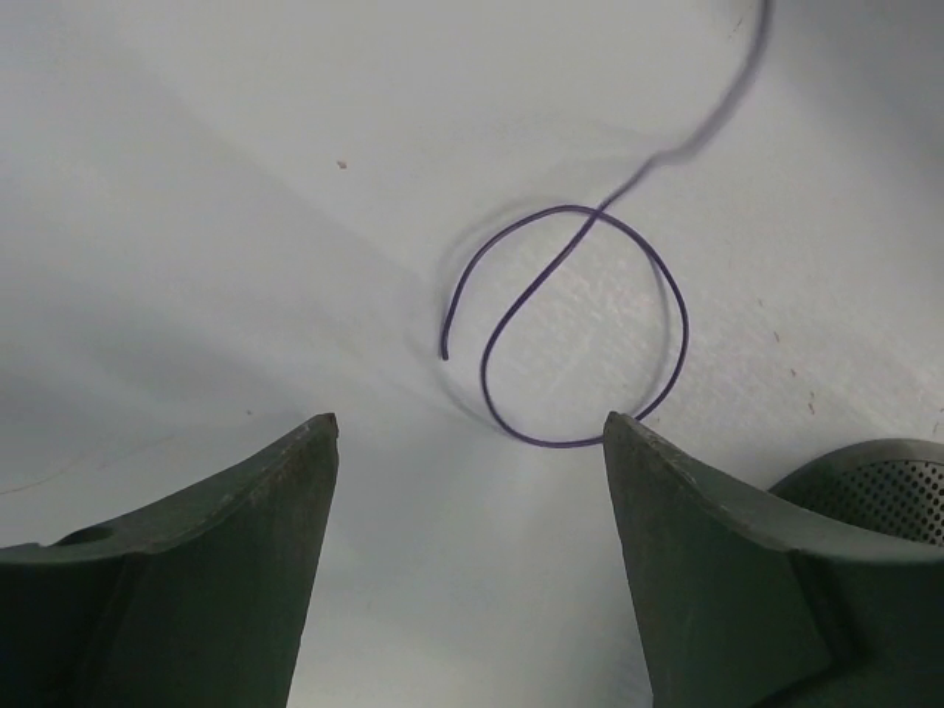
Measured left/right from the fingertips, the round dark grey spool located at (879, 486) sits 5.8 inches right.
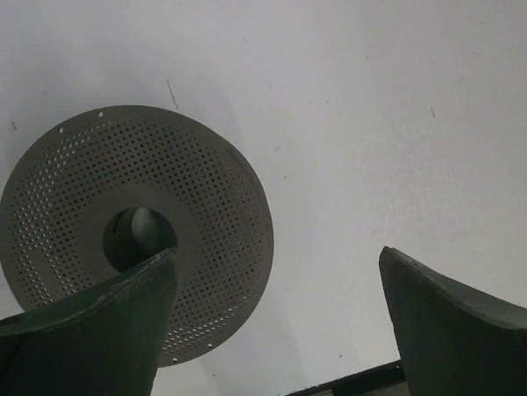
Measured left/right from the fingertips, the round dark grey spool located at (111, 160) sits 4.6 inches left.
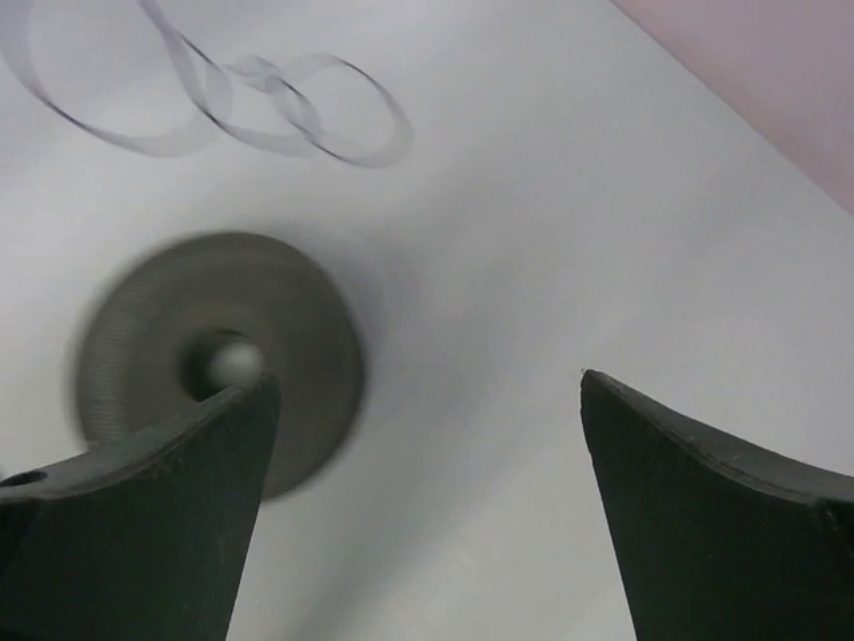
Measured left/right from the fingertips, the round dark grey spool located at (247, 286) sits 5.2 inches left.
